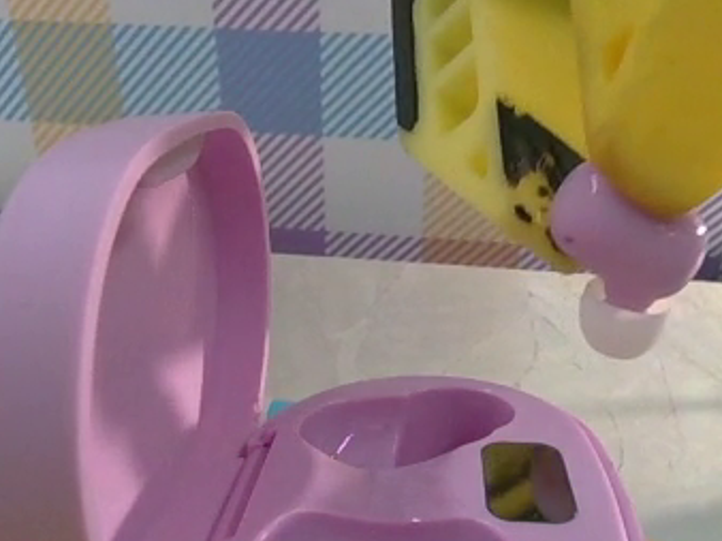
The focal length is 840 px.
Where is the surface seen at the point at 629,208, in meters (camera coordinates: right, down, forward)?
(0.033, -0.008, 0.101)

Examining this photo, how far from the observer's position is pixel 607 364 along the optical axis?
544mm

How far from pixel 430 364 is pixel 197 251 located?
46.1cm

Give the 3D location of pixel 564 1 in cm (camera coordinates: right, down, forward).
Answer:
(3.4, -4.4, 13.7)

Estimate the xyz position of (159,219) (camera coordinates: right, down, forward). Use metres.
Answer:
(-0.020, -0.005, 0.085)

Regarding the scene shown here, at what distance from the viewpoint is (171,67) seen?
723 millimetres

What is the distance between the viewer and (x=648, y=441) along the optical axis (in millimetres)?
473

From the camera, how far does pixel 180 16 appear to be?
2.301 feet

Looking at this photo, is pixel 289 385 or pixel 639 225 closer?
pixel 639 225

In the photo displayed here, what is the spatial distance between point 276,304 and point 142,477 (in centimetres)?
54.2

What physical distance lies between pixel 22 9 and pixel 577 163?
2.327ft

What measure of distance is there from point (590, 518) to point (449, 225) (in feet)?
2.218

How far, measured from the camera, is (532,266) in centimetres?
73.1

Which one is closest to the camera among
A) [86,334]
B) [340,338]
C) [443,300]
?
[86,334]

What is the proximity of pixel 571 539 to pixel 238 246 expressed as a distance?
0.051 m

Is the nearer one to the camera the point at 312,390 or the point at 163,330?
the point at 163,330

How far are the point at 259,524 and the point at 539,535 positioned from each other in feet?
0.081

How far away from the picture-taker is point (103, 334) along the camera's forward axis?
0.249ft

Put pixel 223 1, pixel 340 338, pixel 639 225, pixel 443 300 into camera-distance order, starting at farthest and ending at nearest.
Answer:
1. pixel 223 1
2. pixel 443 300
3. pixel 340 338
4. pixel 639 225

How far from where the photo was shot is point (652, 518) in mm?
418

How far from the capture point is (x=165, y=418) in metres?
0.088

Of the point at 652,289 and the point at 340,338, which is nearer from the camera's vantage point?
the point at 652,289

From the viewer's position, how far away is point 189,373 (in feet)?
0.315
